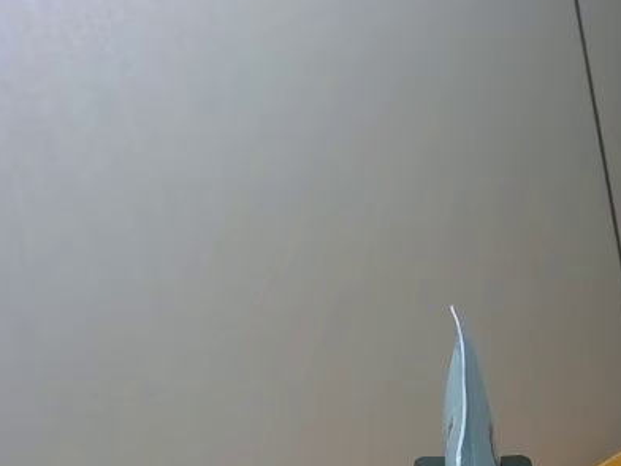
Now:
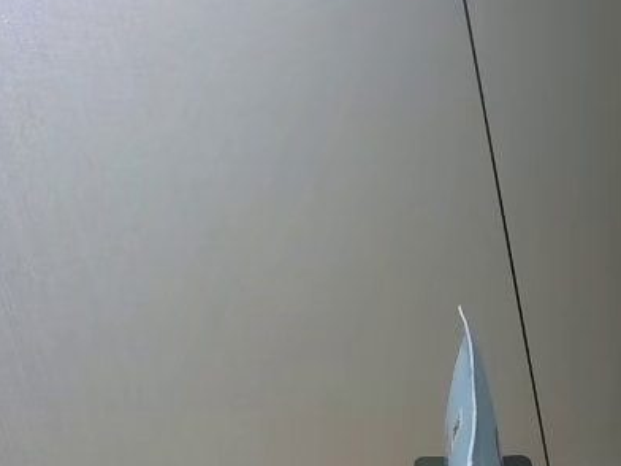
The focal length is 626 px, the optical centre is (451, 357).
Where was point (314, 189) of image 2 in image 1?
[413, 124]
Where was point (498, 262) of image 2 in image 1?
[596, 196]
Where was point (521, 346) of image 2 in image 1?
[620, 283]
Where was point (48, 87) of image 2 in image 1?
[163, 31]
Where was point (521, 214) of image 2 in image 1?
[620, 145]
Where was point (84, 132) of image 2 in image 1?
[197, 74]
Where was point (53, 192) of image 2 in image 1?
[172, 135]
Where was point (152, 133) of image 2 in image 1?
[259, 73]
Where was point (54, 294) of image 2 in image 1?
[178, 235]
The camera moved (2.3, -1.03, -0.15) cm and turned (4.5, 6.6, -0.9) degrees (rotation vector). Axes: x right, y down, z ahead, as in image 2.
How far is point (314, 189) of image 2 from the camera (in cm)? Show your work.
In image 1: (413, 124)
Lens distortion: small
Corrected for the turn = (413, 124) rotated by (-4.5, -6.6, 0.9) degrees = (345, 175)
Shift in x = 345 − 314 = 31 px
Pixels from centre = 345 − 451 = -106 px
Depth = (focal length × move right − pixels from centre × move ahead) ÷ shift = (626 × 2.3 − (-106) × (-0.15)) ÷ 31 = (1439.8 − 15.9) ÷ 31 = 1423.9 ÷ 31 = 45.9 cm
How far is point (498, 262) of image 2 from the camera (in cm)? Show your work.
In image 1: (596, 196)
Lens distortion: small
Corrected for the turn = (596, 196) rotated by (-4.5, -6.6, 0.9) degrees = (522, 252)
Shift in x = 522 − 498 = 24 px
Pixels from centre = 522 − 451 = 71 px
Depth = (focal length × move right − pixels from centre × move ahead) ÷ shift = (626 × 2.3 − 71 × (-0.15)) ÷ 24 = (1439.8 − (-10.65)) ÷ 24 = 1450.45 ÷ 24 = 60.4 cm
